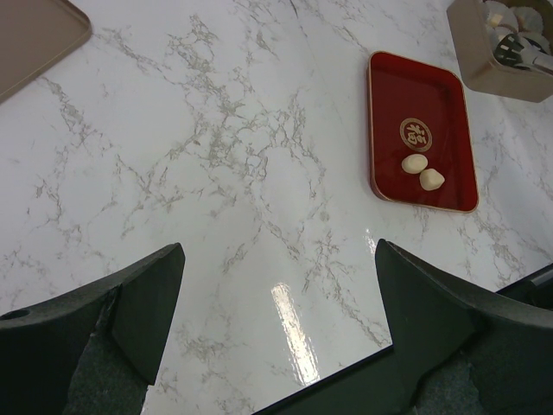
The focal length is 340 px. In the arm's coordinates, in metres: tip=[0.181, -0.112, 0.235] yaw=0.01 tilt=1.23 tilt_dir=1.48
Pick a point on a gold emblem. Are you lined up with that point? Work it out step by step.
Gold emblem: at (416, 133)
Going straight down, the gripper lands at: (221, 295)
Gap right in the image: about 0.271 m
Gap up in the image: about 0.236 m
Image right, in the arm's axes = (cos(yaw), sin(yaw)) = (cos(0.01), sin(0.01)) = (1.000, 0.010)
Image up, in the arm's axes = (-sin(yaw), cos(yaw)) = (-0.010, 1.000)
Move = gap right * image right + gap up * image up = 0.271 * (1.000, 0.010) + 0.236 * (-0.010, 1.000) = (0.269, 0.239) m
Target = tip + move = (0.181, -0.112) + (0.269, 0.239) = (0.450, 0.127) m
Distance to move = sqrt(0.269^2 + 0.239^2) = 0.360 m
Lined up (within 0.02 m)? 0.360 >= 0.02, so no
